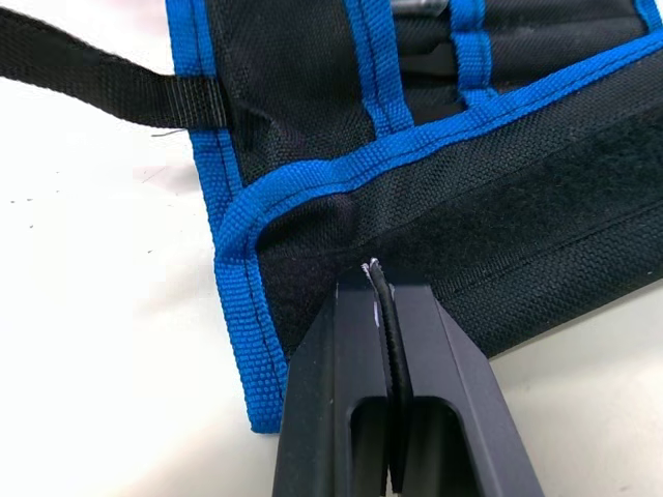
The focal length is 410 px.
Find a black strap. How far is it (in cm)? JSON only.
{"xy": [39, 56], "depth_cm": 8.9}
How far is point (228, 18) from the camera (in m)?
0.103
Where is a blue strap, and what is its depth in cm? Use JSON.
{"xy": [371, 21], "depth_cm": 10.8}
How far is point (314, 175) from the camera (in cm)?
10.0
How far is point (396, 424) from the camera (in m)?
0.061
